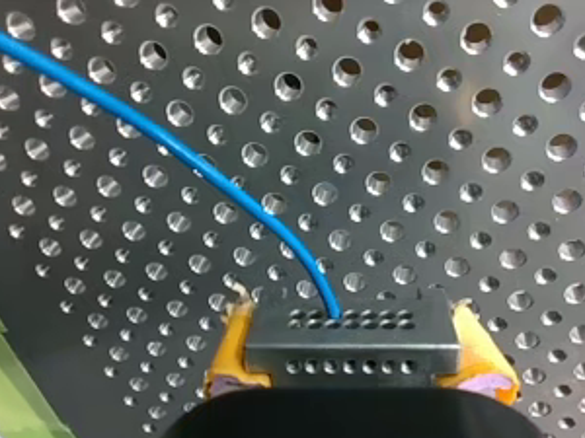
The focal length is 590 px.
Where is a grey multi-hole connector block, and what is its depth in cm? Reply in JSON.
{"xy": [389, 345], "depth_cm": 11.2}
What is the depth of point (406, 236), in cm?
21.5
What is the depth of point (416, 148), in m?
0.196
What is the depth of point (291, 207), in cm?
21.6
